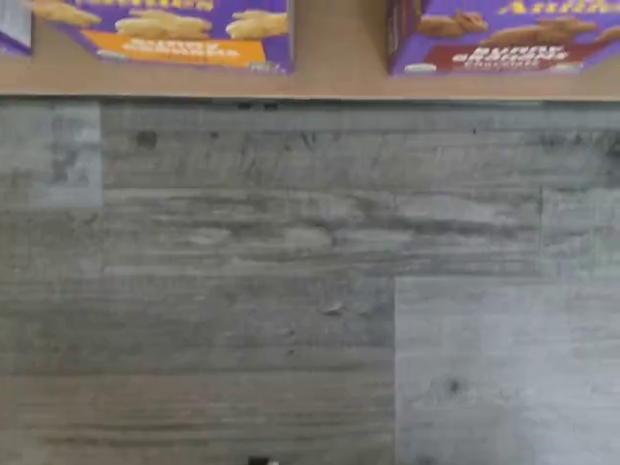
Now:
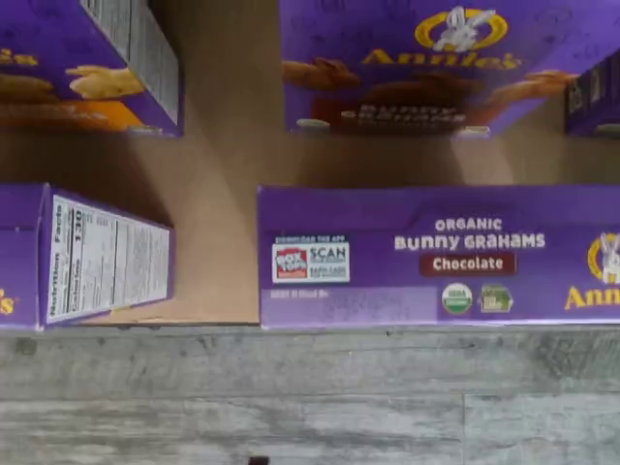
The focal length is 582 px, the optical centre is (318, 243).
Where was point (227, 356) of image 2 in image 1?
[326, 151]
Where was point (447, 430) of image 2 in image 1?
[525, 219]
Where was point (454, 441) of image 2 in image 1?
[531, 229]
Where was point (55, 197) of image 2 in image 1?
out of view
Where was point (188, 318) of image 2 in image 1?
[306, 93]
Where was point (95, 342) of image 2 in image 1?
[209, 136]
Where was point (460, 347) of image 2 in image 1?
[541, 144]
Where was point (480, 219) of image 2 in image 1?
out of view
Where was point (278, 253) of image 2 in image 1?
out of view
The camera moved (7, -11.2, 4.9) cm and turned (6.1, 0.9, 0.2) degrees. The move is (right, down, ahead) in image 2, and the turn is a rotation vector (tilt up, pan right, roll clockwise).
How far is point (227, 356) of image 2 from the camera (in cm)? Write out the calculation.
Same point in image 1: (326, 151)
Lens distortion: small
Corrected for the turn = (326, 151) rotated by (-6.1, -0.9, -0.2) degrees = (317, 214)
Disparity in y = 214 - 356 = -142 px
Pixels from centre = 214 - 243 = -29 px
Depth = (focal length · move down - pixels from centre · move ahead) / disparity = (582 · (-11.2) - (-29) · 4.9) / (-142) = (-6518.4 - (-142.1)) / (-142) = -6376.3 / (-142) = 44.9 cm
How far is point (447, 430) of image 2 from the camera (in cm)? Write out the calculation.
Same point in image 1: (525, 219)
Lens distortion: small
Corrected for the turn = (525, 219) rotated by (-6.1, -0.9, -0.2) degrees = (515, 280)
Disparity in y = 280 - 430 = -150 px
Pixels from centre = 280 - 243 = 37 px
Depth = (focal length · move down - pixels from centre · move ahead) / disparity = (582 · (-11.2) - 37 · 4.9) / (-150) = (-6518.4 - 181.3) / (-150) = -6699.7 / (-150) = 44.7 cm
